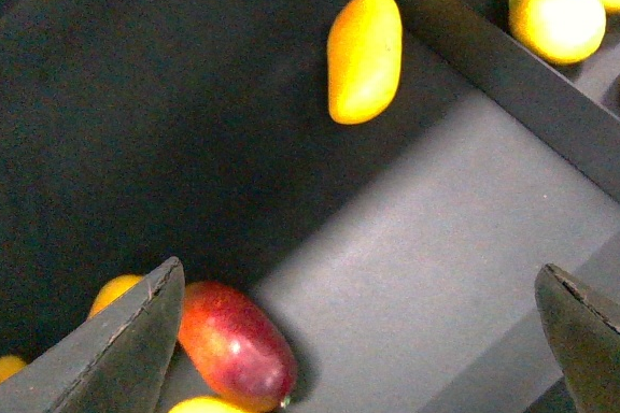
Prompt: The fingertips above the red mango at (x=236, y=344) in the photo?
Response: Yes.

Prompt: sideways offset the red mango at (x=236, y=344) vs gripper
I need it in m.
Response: Best guess: 0.070 m left.

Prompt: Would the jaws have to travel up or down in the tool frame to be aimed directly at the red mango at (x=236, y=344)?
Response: Move down.

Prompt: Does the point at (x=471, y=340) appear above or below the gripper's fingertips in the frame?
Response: The point at (x=471, y=340) appears below the gripper's fingertips in the frame.

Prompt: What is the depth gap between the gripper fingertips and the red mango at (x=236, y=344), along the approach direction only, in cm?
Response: 12.5 cm more.

